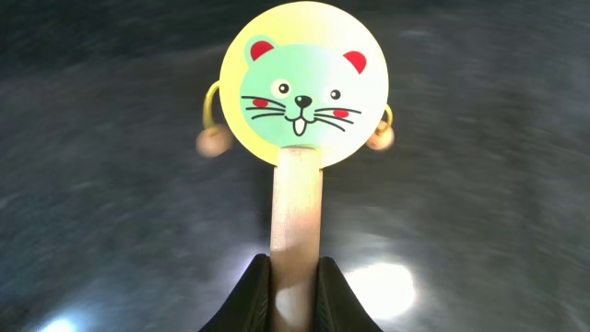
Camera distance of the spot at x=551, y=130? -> 0.223 meters.
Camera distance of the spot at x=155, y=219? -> 0.221 meters.
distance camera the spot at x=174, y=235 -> 0.221 meters.
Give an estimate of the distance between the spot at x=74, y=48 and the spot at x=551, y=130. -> 0.367 meters.
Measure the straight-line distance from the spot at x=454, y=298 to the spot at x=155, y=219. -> 0.224 meters.
